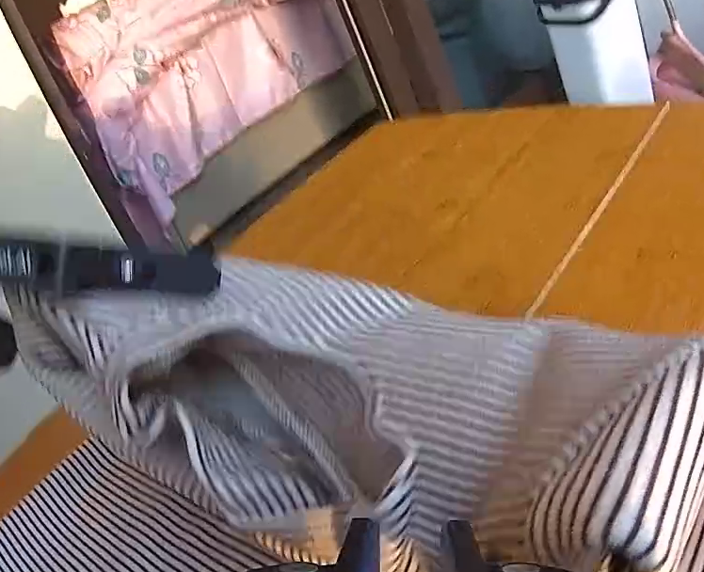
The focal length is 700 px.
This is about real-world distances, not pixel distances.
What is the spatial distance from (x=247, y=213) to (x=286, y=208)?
1.444m

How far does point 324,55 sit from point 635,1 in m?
0.907

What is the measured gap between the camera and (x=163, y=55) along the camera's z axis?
1.605 meters

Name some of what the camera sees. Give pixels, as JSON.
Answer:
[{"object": "striped garment", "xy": [492, 393]}]

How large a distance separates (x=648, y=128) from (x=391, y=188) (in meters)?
0.187

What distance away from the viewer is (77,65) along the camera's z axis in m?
1.446

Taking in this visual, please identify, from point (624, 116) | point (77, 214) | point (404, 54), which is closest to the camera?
point (624, 116)

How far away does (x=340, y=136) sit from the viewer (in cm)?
215.5

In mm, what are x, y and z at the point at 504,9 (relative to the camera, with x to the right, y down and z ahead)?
(448, -855, 1988)

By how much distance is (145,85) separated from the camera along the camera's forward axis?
158.0 centimetres

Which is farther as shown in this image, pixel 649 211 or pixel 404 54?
pixel 404 54

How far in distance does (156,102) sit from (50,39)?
31.5 centimetres

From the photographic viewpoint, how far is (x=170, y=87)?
1.655m

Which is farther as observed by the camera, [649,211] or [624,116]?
[624,116]

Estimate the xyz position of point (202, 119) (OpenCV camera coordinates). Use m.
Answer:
(-0.387, -0.433, 1.751)

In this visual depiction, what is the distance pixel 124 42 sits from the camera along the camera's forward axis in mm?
1521

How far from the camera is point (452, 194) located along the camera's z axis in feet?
1.499

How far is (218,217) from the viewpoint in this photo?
1.867 meters
